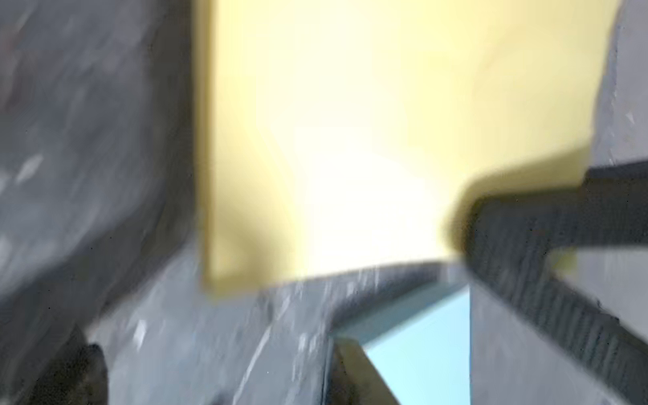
How far is the point at (544,333) located from the point at (185,170)?
A. 2.7 inches B. 7.1 inches C. 4.4 inches
A
Say the depth of the point at (249,328).
A. 2.7 inches B. 5.2 inches C. 9.8 inches
B
Could you estimate how far the point at (185,170) is from the camera?
A. 4.0 inches B. 5.9 inches
A
Less than 2.6 inches from the camera: is that where the point at (487,108) is?
A. No B. Yes
A
What's the z-distance of the point at (95,80) from the camera?
A. 3.2 inches B. 7.0 inches C. 15.3 inches
A
quick q: the point at (113,378) under 6.9 inches from the cam?
A. Yes B. No
A
What is the depth value of the point at (647,202)?
A. 2.4 inches B. 1.4 inches C. 4.0 inches
C
